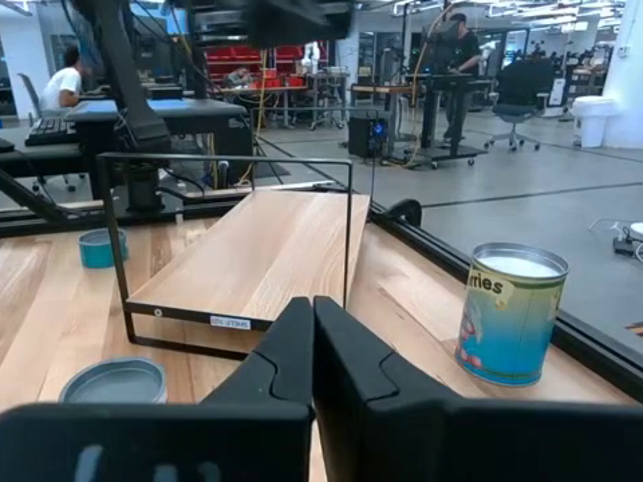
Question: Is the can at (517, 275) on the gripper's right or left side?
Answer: Right, that's it.

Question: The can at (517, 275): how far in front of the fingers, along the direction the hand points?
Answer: Still 19.7 cm.

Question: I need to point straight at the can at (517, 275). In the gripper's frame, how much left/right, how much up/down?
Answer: It's 17.7 cm to the right and 7.8 cm down.

